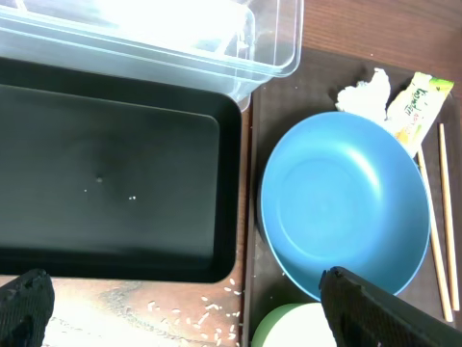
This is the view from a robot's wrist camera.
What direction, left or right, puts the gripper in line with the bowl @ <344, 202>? Right
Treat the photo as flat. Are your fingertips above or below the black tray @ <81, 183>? Below
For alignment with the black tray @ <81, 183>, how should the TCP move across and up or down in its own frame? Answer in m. Left by 0.103 meters, then down by 0.073 meters
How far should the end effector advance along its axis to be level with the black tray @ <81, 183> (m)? 0.203 meters
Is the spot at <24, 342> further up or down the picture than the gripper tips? Down
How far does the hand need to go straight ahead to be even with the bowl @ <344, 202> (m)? 0.246 meters
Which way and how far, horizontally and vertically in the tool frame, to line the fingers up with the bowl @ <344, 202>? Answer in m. Right by 0.188 meters, then down by 0.121 meters
